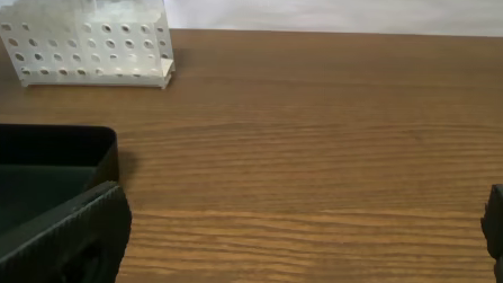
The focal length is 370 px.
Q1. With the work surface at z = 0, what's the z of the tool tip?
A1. 6.8in.

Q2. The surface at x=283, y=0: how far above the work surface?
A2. 2.1in.

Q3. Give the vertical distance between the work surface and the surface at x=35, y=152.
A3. 0.7in.

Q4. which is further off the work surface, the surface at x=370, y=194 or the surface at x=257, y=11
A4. The surface at x=257, y=11.

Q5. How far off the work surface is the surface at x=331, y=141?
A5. 0.0in.

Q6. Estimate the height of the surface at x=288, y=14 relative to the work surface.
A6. 1.2in.

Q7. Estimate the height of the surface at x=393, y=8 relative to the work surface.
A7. 1.8in.

